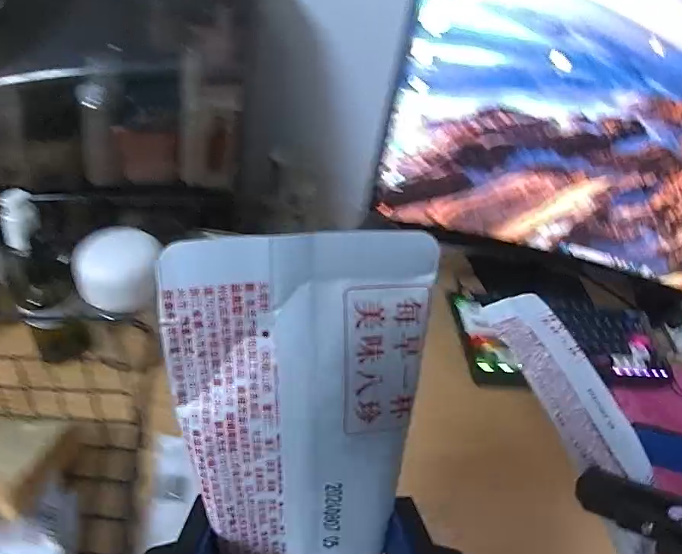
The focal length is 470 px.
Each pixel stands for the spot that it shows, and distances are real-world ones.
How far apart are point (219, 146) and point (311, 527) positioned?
33.1 cm

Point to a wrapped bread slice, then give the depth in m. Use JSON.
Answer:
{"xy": [1, 475], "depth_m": 0.195}

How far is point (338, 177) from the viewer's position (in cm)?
54.3

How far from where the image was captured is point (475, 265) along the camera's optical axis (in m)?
0.593

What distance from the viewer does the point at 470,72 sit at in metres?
0.328

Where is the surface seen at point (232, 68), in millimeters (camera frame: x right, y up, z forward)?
(-79, 168, 337)

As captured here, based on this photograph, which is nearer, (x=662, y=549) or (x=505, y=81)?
(x=662, y=549)

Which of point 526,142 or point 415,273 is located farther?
point 526,142

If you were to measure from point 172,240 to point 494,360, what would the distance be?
318 millimetres

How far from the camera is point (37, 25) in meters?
0.305

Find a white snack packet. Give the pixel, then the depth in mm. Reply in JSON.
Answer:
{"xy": [298, 407], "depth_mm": 85}

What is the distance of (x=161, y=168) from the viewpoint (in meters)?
0.372

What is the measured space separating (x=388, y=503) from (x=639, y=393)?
516mm

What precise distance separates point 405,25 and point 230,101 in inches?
5.70

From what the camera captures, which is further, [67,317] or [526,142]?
[526,142]

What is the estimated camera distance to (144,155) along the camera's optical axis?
14.24 inches

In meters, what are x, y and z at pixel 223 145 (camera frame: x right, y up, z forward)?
(-0.092, 0.111, 0.365)

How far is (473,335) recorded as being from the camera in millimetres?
450

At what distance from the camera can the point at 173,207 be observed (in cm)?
39.2
